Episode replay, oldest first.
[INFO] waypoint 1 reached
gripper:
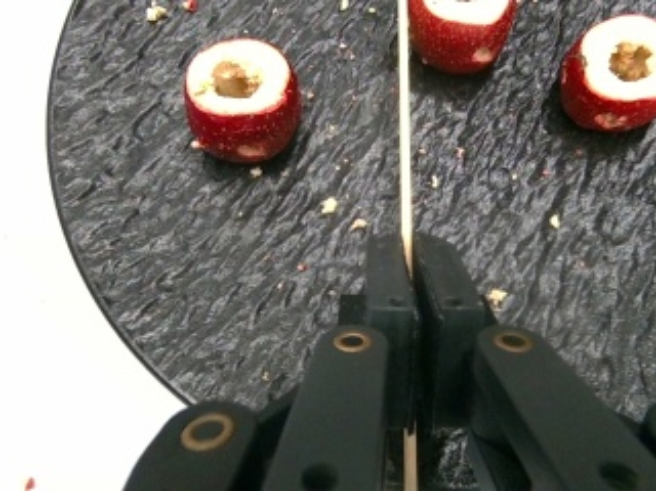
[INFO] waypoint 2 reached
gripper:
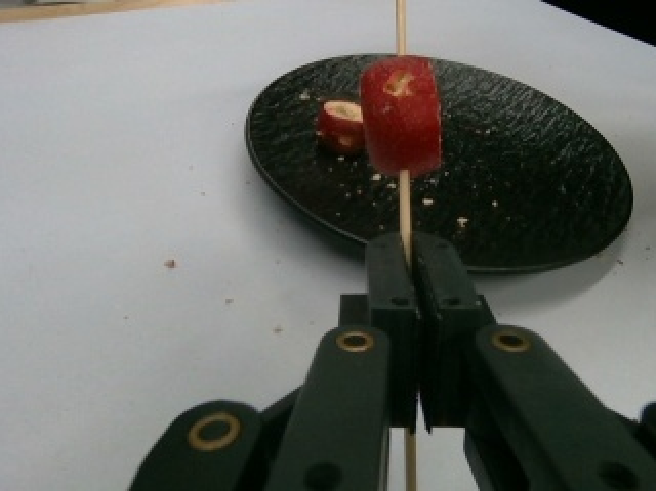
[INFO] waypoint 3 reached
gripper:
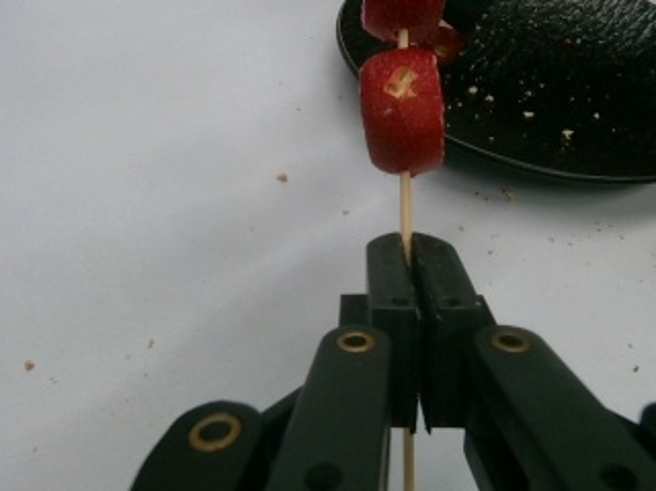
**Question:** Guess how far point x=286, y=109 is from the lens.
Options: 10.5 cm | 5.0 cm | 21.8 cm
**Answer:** 21.8 cm

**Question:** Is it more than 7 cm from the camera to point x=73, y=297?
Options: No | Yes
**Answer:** Yes

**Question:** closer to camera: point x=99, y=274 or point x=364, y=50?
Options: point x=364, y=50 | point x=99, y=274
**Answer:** point x=99, y=274

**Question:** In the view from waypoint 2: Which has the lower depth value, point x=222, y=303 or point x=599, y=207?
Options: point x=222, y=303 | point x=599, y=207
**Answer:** point x=222, y=303

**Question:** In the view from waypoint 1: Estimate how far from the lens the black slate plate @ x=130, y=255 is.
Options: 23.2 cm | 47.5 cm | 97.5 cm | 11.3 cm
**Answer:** 11.3 cm

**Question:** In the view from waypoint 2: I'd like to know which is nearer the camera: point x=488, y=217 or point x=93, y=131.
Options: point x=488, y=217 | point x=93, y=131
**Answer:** point x=488, y=217

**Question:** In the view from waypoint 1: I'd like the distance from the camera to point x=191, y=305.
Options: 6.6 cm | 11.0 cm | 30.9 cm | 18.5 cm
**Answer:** 11.0 cm

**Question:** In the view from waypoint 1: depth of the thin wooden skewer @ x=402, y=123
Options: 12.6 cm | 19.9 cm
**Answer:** 12.6 cm

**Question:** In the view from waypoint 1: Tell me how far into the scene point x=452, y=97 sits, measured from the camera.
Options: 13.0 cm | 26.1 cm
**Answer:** 13.0 cm

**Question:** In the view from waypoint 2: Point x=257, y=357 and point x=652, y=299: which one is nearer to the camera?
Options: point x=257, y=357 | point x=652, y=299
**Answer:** point x=257, y=357

